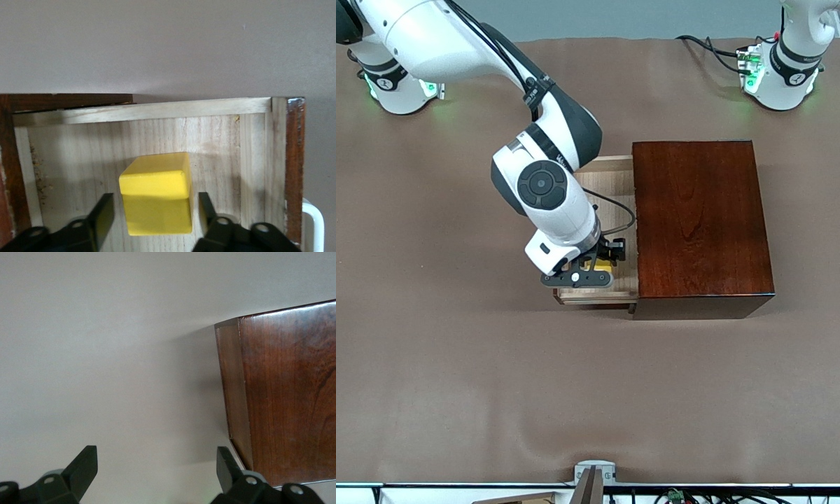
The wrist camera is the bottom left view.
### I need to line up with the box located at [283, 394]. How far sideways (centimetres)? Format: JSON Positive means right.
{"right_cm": 21.6}

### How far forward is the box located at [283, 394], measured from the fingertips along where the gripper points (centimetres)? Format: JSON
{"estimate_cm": 20.4}

